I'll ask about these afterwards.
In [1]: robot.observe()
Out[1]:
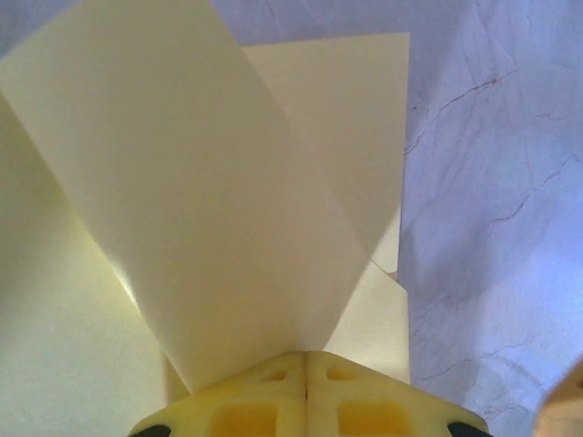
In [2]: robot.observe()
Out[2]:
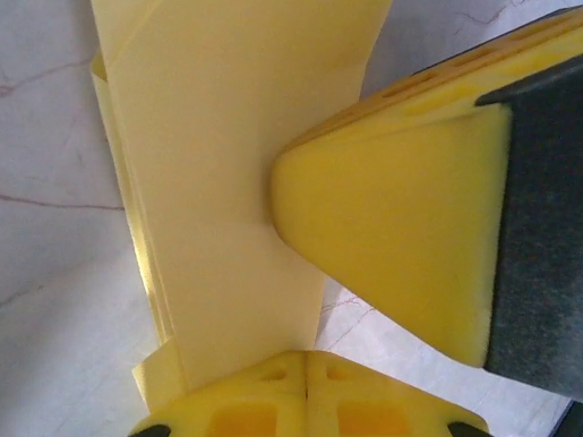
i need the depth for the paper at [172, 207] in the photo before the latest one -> About 6.3 centimeters.
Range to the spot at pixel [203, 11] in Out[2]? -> About 6.1 centimeters.
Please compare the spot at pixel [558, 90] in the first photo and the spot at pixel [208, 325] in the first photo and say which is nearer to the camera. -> The spot at pixel [208, 325] in the first photo.
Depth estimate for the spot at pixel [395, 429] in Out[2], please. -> About 7.1 centimeters.
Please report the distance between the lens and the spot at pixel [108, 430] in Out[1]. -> About 6.8 centimeters.
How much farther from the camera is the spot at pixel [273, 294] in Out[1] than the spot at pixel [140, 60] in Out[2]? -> 2.3 centimeters.
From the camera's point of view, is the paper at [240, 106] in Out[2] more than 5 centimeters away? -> Yep.
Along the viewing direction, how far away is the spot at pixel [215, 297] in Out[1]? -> About 7.3 centimeters.
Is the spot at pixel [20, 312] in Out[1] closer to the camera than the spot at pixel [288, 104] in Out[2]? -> Yep.
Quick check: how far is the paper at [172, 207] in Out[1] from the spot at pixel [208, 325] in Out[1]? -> About 2.2 centimeters.
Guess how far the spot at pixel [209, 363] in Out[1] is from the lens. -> About 7.6 centimeters.
